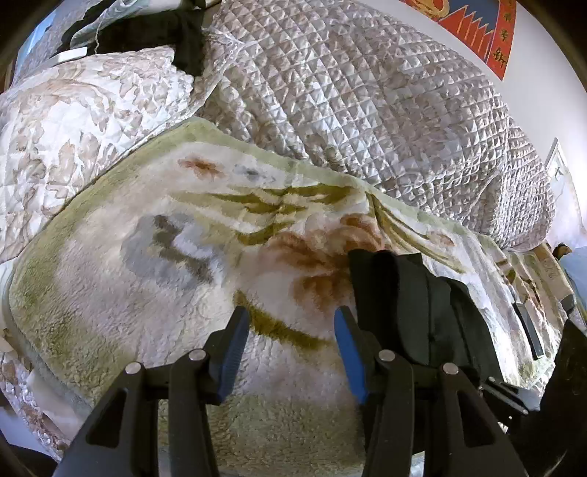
Looking at the spot at column 433, row 389 and the spot at column 255, row 157, the one further back is the spot at column 255, row 157.
The spot at column 344, row 80 and the spot at column 405, row 426 differ in depth, and the closer of them is the spot at column 405, row 426.
The distance between the lens and the spot at column 317, row 84 is 382 millimeters.
Looking at the spot at column 325, row 250 and the spot at column 242, row 291, the camera sits closer to the spot at column 242, row 291.
The real-world distance between the spot at column 317, row 84 and the spot at column 405, row 426 is approximately 528 millimeters.
